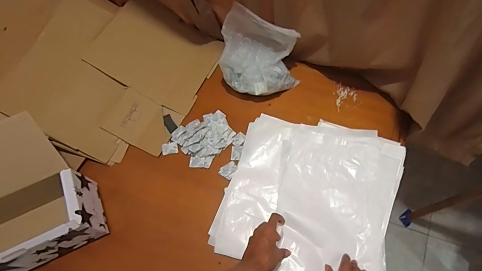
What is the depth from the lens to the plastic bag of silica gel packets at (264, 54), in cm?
77.1
